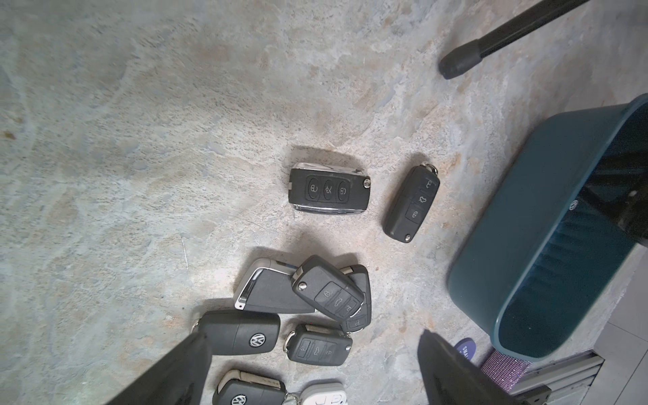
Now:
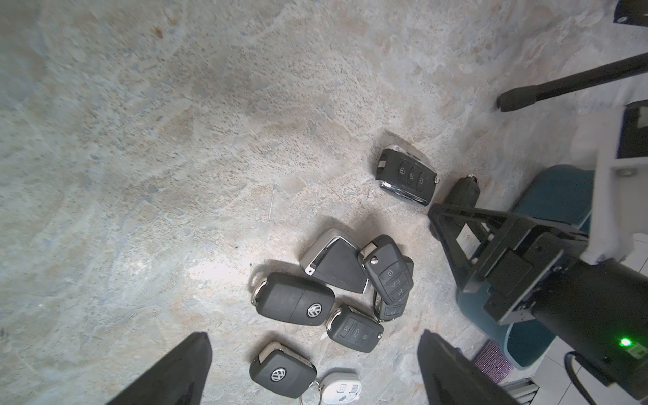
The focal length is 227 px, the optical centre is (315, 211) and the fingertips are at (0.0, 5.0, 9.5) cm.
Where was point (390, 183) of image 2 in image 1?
[303, 205]
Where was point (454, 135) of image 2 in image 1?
[389, 124]
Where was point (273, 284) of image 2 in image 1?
[203, 325]
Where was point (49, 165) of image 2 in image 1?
out of view
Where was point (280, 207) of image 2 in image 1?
[195, 251]
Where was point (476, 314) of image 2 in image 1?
[470, 306]
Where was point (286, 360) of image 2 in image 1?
[244, 387]
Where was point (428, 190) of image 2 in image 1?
[356, 197]
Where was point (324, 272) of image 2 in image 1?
[258, 304]
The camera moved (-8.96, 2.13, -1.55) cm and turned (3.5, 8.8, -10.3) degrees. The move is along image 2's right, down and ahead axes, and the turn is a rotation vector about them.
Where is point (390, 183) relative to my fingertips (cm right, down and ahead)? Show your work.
In image 1: (303, 205)
Lens distortion: small
Without the rotation = (303, 205) rotated by (-3.5, -8.8, 10.3) degrees = (268, 214)
Parallax in x = 268 - 390 = -122 px
Pixels from centre = 268 - 315 = -47 px
Depth = (focal length × move right - pixels from centre × move ahead) / parallax = (227 × (-8.96) - (-47) × (-1.55)) / (-122) = (-2033.92 - 72.85) / (-122) = -2106.77 / (-122) = 17.3 cm
Right of the camera = (x - centre x) × depth / focal length = (390 - 315) × 17.3 / 227 = 5.7 cm
Down from the camera = (y - centre y) × depth / focal length = (183 - 211) × 17.3 / 227 = -2.1 cm
Offset = (right, down, depth) - fingertips = (5.7, -2.1, 17.3) - (0.0, 5.0, 9.5) = (5.7, -7.1, 7.8) cm
Would closing now pinch that exact spot? no
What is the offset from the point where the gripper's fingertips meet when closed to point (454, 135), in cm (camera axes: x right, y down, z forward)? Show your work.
In image 1: (389, 124)
Lens distortion: small
Without the rotation = (389, 124) rotated by (-3.5, -8.8, 10.3) degrees = (363, 153)
Parallax in x = 363 - 454 = -91 px
Pixels from centre = 363 - 315 = 48 px
Depth = (focal length × move right - pixels from centre × move ahead) / parallax = (227 × (-8.96) - 48 × (-1.55)) / (-91) = (-2033.92 - (-74.4)) / (-91) = -1959.52 / (-91) = 21.5 cm
Right of the camera ≈ 13.2 cm
Down from the camera ≈ -6.8 cm
Offset = (right, down, depth) - fingertips = (13.2, -6.8, 21.5) - (0.0, 5.0, 9.5) = (13.2, -11.8, 12.0) cm
Would closing now pinch that exact spot? no
